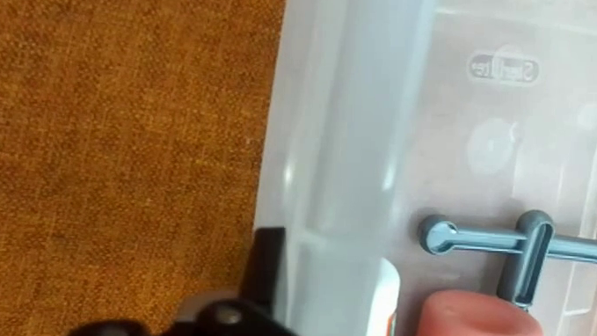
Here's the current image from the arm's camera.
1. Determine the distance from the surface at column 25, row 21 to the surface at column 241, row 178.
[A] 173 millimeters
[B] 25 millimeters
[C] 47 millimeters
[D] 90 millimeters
[D] 90 millimeters
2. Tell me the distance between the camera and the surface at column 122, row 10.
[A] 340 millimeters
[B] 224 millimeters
[B] 224 millimeters
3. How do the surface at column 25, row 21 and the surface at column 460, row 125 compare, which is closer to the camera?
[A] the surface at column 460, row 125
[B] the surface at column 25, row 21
[B] the surface at column 25, row 21
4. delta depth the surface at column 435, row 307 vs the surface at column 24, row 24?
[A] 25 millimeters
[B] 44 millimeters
[B] 44 millimeters
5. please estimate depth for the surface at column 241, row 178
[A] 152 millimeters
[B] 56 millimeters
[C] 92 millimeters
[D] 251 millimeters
[D] 251 millimeters
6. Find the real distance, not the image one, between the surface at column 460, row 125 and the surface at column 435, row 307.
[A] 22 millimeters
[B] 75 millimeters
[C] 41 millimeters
[B] 75 millimeters
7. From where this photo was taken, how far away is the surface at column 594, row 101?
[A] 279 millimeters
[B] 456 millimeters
[A] 279 millimeters
